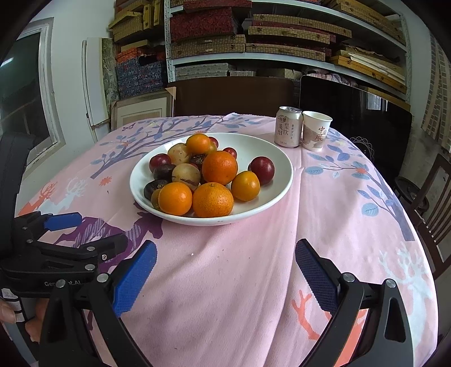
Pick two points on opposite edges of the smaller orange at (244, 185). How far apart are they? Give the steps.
Physical size ≈ 3.7 cm
Endpoints: (239, 173), (250, 200)
Apparent size = sqrt((250 - 239)^2 + (200 - 173)^2) = 29 px
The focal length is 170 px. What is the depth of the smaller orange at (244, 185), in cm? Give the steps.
Distance from the camera = focal length * physical size / apparent size = 170 * 3.7 / 29 = 21.7 cm
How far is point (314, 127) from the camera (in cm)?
32.8
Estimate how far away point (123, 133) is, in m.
0.536
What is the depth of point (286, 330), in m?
0.109
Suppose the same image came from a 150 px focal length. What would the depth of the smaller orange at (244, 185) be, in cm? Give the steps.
Distance from the camera = focal length * physical size / apparent size = 150 * 3.7 / 29 = 19.1 cm
